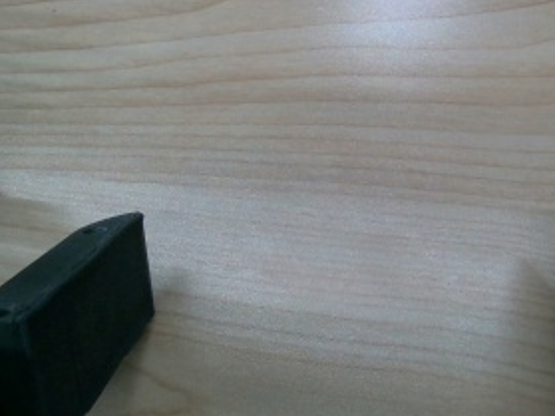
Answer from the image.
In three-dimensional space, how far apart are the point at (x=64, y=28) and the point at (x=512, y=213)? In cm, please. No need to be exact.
roughly 20 centimetres
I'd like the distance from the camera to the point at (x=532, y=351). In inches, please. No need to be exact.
I'd estimate 5 inches.
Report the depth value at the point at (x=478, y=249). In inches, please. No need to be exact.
Depth: 5 inches.
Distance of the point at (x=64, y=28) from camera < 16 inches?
yes
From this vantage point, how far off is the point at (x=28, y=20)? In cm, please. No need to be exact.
20 centimetres or so.
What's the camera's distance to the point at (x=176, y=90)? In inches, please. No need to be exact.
About 7 inches from the camera.
